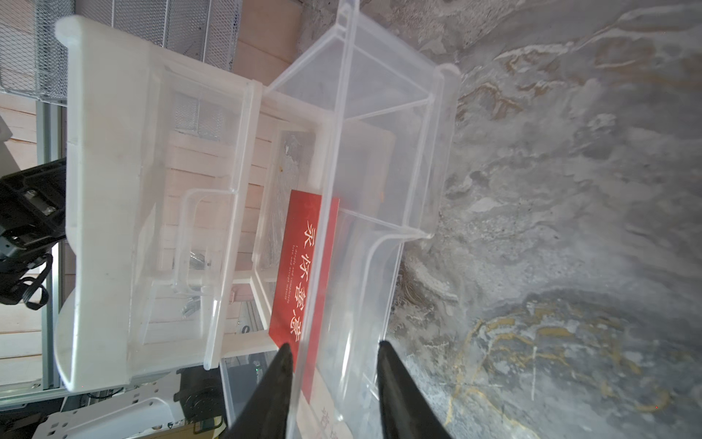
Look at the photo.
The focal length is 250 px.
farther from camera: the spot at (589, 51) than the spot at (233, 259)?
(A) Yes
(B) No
B
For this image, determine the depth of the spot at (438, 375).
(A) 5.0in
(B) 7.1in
B
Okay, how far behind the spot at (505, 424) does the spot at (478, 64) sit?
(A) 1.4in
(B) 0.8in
A
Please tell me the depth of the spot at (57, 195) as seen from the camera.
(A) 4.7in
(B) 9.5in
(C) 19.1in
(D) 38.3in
B
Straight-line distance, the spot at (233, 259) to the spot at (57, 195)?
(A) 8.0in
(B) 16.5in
A
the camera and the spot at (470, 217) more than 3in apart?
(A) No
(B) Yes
B
